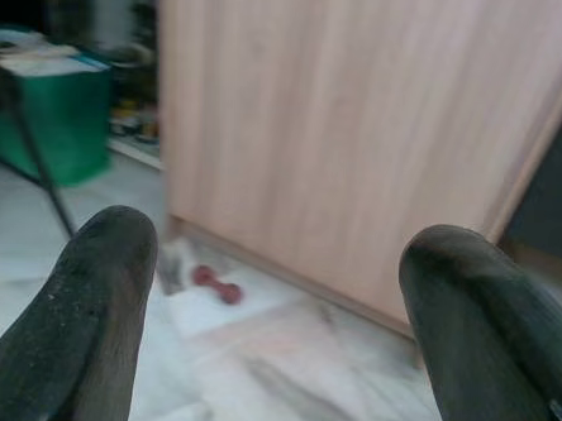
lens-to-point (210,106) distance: 845 mm
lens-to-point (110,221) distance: 92 mm
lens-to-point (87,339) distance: 60 mm
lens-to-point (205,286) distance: 991 mm
